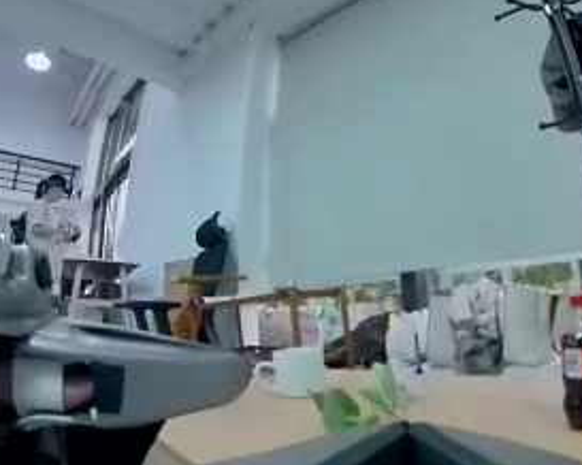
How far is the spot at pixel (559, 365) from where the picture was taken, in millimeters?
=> Maybe 665 mm.
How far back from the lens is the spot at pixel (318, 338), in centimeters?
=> 153.3 cm, roughly.
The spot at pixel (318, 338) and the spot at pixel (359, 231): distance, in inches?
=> ~21.9 in
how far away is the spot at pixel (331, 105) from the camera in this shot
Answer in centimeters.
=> Approximately 186.9 cm.
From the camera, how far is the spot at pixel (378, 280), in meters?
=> Roughly 1.497 m.
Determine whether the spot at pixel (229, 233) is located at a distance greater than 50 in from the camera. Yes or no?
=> Yes.
